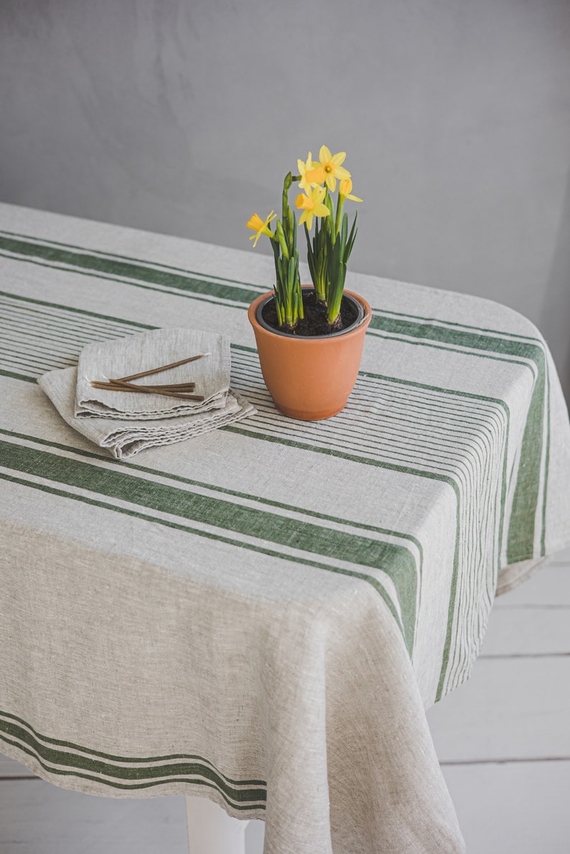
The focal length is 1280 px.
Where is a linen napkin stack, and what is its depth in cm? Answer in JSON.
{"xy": [145, 409], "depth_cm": 138.5}
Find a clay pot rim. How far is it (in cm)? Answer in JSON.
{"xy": [346, 331], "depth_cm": 134.5}
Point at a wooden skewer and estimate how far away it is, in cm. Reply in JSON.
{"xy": [146, 390], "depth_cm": 141.3}
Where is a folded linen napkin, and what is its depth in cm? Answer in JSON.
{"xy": [142, 429], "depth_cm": 135.1}
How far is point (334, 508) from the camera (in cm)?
127.8
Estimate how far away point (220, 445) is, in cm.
136.6
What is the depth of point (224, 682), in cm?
121.3
